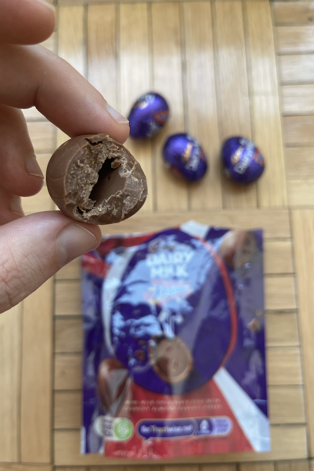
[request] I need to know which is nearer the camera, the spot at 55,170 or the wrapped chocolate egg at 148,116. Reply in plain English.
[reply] Of the spot at 55,170 and the wrapped chocolate egg at 148,116, the shallower in depth is the spot at 55,170.
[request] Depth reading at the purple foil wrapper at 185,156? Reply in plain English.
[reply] Seen from the camera, the purple foil wrapper at 185,156 lies at a depth of 35.5 centimeters.
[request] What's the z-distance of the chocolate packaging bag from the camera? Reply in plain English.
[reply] The distance between the lens and the chocolate packaging bag is 34.7 centimeters.
